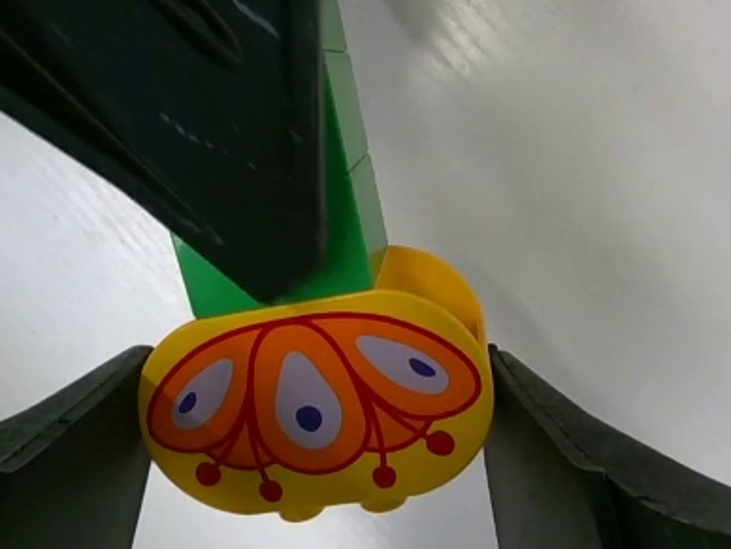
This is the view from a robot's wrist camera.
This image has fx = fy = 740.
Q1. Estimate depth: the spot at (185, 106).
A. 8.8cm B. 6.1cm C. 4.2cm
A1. A. 8.8cm

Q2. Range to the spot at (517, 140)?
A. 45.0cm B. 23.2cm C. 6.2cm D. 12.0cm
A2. B. 23.2cm

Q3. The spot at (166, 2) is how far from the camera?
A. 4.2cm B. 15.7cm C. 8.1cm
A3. C. 8.1cm

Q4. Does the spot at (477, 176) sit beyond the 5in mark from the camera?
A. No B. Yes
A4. B. Yes

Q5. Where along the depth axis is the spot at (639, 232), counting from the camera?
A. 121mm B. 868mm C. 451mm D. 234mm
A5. D. 234mm

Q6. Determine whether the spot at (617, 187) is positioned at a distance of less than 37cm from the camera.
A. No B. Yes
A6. B. Yes

